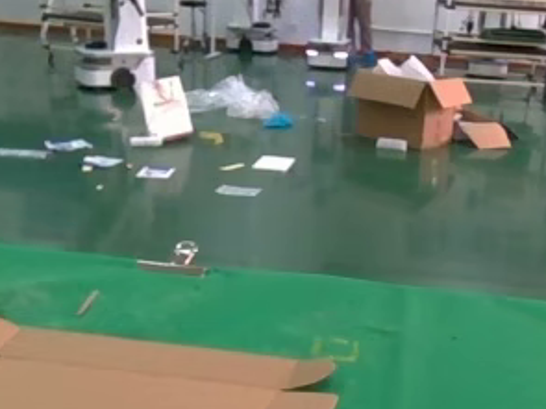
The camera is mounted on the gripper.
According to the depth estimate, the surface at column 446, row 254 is 277 centimeters from the camera.
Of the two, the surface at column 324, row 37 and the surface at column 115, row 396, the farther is the surface at column 324, row 37.
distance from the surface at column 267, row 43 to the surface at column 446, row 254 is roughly 353 centimeters
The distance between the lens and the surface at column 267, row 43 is 592 centimeters.
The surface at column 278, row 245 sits 282 centimeters from the camera.
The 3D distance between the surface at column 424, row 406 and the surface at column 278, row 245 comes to 229 centimeters.
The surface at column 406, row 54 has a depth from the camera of 564 centimeters.
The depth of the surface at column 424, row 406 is 53 centimeters.
